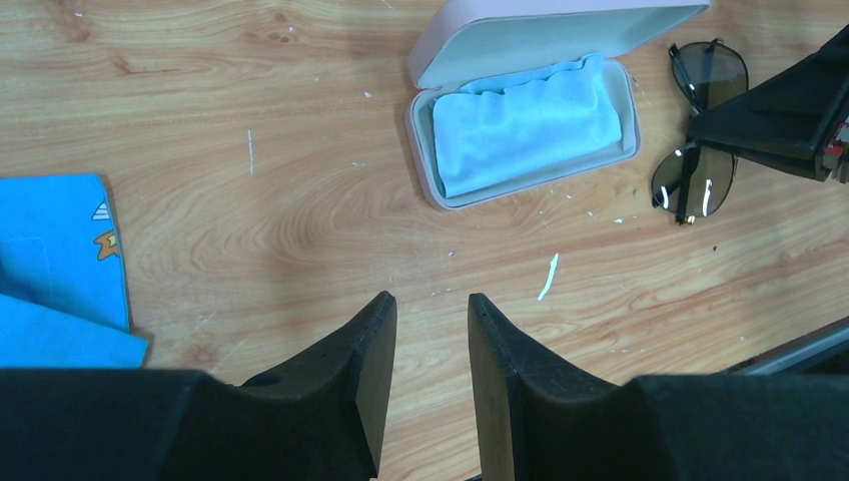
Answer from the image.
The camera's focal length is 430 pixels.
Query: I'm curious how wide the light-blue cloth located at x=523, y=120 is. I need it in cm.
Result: 5.9 cm
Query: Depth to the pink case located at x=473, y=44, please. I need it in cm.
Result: 21.0 cm
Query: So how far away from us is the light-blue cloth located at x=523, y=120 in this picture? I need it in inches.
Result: 10.3 in
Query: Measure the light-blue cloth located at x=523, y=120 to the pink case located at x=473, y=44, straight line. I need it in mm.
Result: 67 mm
